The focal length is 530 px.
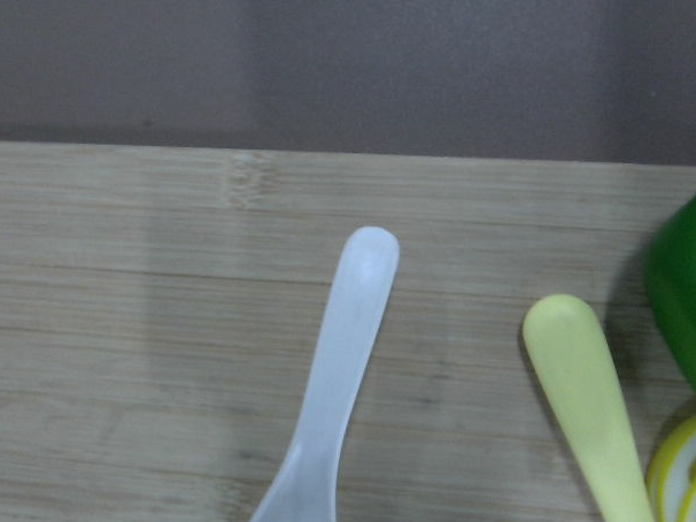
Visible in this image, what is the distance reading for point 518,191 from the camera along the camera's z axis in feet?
0.514

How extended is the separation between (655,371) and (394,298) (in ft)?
0.261

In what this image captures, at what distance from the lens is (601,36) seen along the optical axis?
0.165 m

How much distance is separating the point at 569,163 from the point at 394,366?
0.262 ft

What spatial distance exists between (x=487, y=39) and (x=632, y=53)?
0.147ft

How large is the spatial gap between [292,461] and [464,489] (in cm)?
5.5

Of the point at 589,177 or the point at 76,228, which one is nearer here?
the point at 589,177

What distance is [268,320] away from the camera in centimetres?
16.8

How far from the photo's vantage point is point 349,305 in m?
0.153

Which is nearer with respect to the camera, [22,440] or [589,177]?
[589,177]

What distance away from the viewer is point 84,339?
0.177 m

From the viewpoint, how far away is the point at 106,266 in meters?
0.174

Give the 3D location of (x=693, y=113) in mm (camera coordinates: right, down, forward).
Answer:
(107, -46, 163)

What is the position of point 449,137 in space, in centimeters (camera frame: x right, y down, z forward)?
(3.3, -4.0, 17.2)

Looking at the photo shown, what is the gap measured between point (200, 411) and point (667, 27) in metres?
0.191

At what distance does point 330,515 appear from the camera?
162mm

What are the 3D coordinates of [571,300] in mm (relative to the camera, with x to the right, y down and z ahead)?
(64, 11, 152)

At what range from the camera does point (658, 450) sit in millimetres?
156

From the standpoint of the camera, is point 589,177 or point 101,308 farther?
point 101,308

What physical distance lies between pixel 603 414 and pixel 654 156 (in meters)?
0.081

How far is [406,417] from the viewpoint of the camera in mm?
166
